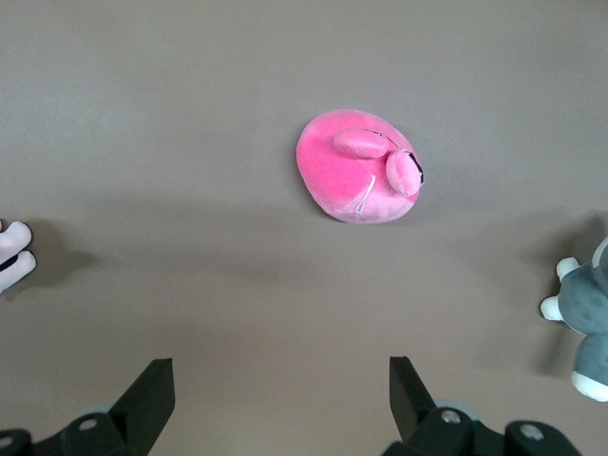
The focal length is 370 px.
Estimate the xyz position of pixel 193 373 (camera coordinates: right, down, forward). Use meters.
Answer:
(-0.206, 0.263, 0.666)

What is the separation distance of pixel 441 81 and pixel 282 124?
0.854ft

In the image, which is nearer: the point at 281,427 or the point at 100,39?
the point at 100,39

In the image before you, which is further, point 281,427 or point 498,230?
point 281,427

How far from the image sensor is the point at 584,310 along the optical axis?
546 millimetres

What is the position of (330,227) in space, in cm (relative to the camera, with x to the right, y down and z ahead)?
(4.0, -0.3, 61.9)

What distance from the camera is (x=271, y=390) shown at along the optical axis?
2.187ft

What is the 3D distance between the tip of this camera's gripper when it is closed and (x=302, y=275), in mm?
469

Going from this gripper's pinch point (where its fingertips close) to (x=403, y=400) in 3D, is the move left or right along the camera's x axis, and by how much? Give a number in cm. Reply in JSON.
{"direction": "right", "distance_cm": 4.5}

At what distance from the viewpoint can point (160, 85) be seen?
0.590 m

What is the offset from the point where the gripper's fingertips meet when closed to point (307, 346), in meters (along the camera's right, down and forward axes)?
(0.013, 0.147, 0.488)

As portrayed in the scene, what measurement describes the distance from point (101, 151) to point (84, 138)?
0.115 feet

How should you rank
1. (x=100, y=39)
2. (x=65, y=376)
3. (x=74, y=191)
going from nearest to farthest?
1. (x=100, y=39)
2. (x=74, y=191)
3. (x=65, y=376)

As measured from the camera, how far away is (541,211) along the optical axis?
60.3cm

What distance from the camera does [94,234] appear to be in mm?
631

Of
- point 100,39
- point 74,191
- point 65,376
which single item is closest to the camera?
point 100,39

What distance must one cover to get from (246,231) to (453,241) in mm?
349

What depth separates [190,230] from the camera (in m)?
0.625

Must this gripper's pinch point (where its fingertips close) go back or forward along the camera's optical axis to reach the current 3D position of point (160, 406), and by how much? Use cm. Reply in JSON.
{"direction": "back", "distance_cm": 2.8}

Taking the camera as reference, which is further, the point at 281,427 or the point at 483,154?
the point at 281,427

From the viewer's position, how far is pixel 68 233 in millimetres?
632

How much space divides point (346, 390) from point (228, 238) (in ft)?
1.133

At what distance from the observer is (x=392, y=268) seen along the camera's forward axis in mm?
626

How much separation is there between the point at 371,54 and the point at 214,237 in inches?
15.39

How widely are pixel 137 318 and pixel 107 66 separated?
1.405 feet

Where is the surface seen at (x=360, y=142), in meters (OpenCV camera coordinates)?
(0.062, -0.099, 0.418)

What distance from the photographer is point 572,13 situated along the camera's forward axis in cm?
55.6
